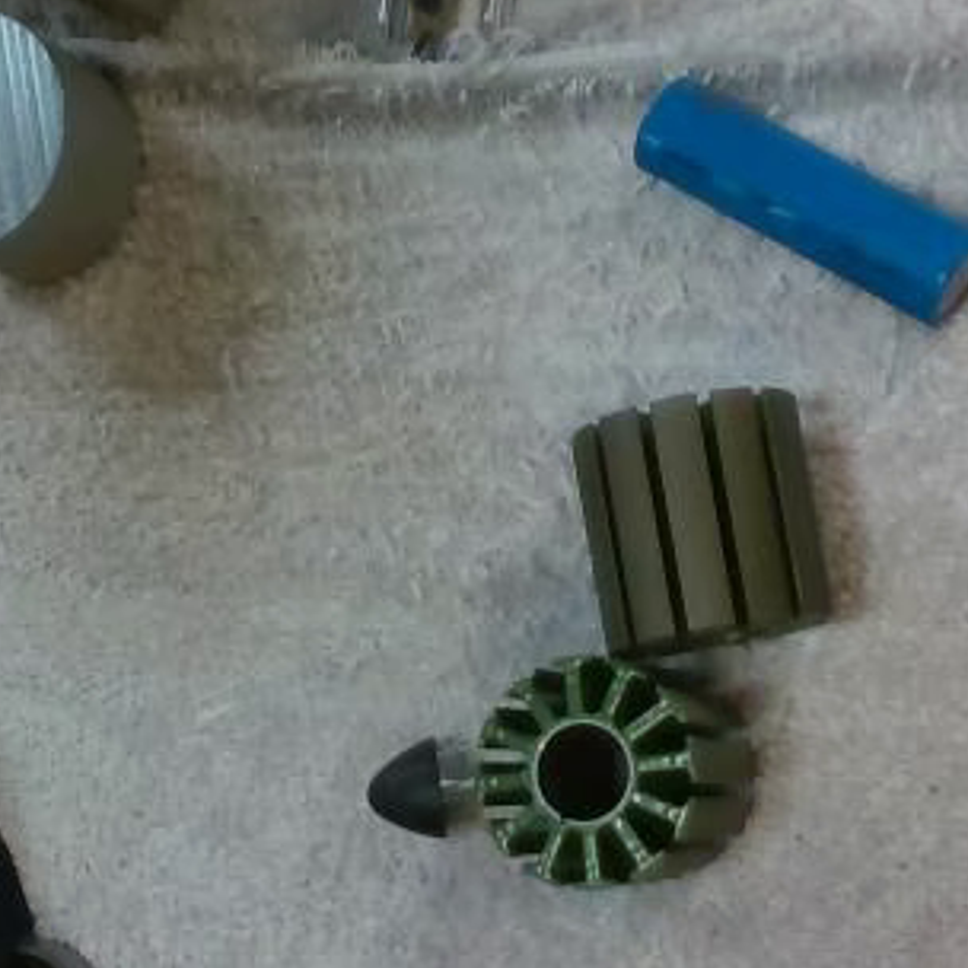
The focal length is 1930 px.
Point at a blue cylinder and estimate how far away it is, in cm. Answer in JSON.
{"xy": [883, 240], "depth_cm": 33.6}
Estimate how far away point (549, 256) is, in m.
0.378
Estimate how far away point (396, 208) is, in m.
0.392
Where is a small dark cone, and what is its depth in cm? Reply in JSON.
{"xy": [409, 797], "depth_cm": 37.1}
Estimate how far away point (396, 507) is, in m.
0.389
